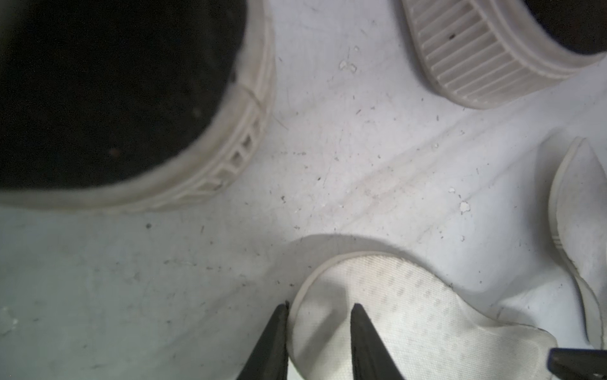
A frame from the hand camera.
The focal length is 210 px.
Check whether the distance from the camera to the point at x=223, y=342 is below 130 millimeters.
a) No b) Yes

b)

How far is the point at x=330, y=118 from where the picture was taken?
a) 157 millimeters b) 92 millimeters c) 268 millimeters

b)

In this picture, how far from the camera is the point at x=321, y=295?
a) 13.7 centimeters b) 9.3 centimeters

b)

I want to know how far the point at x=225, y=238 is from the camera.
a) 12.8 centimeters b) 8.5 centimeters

b)

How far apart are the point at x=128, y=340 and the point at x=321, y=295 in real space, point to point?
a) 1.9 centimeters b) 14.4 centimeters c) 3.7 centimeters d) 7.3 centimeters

d)

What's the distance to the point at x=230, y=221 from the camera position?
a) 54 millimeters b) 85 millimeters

b)

